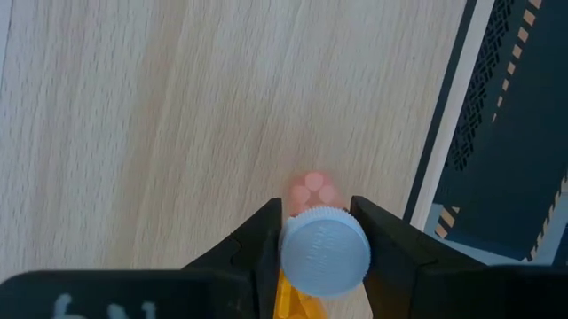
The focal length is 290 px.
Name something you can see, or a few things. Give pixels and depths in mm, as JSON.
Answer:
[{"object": "white-capped bottle", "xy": [326, 252], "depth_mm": 79}]

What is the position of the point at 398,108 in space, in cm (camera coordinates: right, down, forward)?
(5.6, -2.7, 14.5)

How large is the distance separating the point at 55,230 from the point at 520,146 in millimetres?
918

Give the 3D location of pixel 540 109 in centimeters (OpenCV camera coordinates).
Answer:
(60.7, -12.5, 68.1)

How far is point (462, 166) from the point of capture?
0.501m

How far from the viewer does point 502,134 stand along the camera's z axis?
68.3 cm

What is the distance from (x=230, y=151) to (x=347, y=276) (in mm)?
80

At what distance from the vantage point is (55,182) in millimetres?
124

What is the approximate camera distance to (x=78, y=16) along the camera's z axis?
0.116 m

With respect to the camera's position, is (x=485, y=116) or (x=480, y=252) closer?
(x=485, y=116)

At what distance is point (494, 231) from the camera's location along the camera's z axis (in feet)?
3.669

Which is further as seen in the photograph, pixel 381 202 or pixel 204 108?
pixel 381 202

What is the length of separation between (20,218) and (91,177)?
0.114 feet

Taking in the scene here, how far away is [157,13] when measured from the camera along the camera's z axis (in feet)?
0.397

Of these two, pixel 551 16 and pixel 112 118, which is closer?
pixel 112 118

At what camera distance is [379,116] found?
14.4 centimetres

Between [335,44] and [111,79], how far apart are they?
0.333 ft

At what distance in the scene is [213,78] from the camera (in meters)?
0.129
